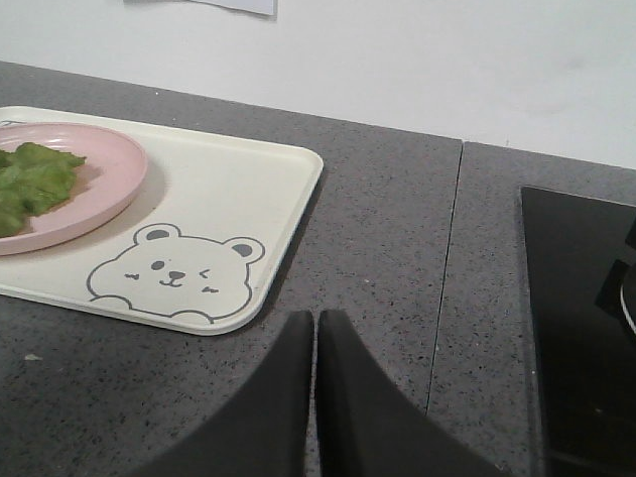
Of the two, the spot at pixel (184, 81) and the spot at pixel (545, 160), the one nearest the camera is the spot at pixel (545, 160).
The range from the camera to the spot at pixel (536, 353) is 12.7 inches.
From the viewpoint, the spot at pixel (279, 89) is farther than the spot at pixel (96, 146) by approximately 5.9 inches.
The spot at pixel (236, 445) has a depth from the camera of 2.6 inches.
